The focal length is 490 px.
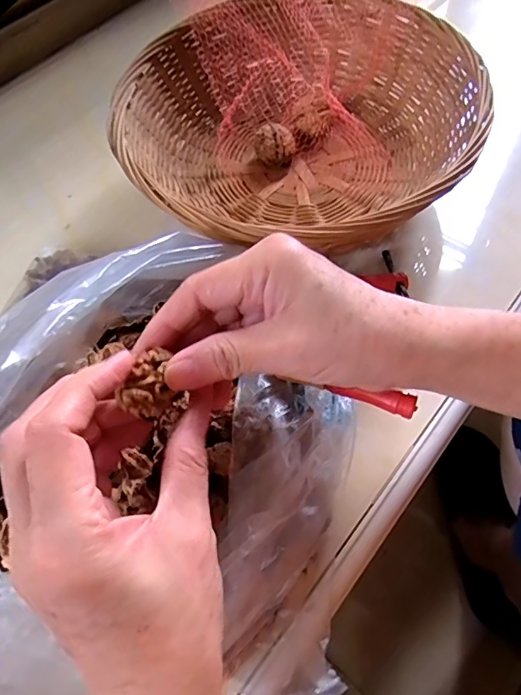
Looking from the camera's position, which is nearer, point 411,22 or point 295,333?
point 295,333

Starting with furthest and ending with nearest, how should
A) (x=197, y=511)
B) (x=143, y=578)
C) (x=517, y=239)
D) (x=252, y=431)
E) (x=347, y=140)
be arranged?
(x=347, y=140) > (x=517, y=239) > (x=252, y=431) > (x=197, y=511) > (x=143, y=578)

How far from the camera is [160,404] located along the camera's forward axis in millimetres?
214

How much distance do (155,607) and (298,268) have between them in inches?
5.36

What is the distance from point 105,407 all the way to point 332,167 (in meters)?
0.283

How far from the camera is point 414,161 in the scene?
0.386m

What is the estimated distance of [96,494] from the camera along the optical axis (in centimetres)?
17.4

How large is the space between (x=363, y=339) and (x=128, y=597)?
12.6 cm

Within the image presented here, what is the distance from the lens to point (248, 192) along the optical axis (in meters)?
0.393

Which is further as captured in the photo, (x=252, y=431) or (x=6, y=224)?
(x=6, y=224)

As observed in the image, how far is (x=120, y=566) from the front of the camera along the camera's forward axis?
16.7cm

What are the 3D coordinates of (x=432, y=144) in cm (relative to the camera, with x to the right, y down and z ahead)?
(13.9, -16.3, 37.8)

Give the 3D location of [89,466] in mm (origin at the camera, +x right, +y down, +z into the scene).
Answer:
(-60, 42, 176)

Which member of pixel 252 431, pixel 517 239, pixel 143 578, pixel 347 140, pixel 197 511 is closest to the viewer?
pixel 143 578

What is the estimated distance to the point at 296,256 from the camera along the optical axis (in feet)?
0.672

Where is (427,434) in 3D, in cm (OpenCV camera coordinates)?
(10.2, 5.3, 29.5)

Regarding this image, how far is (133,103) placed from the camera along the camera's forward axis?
14.63 inches

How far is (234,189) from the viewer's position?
1.301 ft

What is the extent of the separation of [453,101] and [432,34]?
59 mm

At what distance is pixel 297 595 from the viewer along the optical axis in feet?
0.838

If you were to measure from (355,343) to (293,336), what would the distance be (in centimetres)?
2.6

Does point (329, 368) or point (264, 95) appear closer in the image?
point (329, 368)

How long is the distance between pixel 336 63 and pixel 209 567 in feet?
1.409
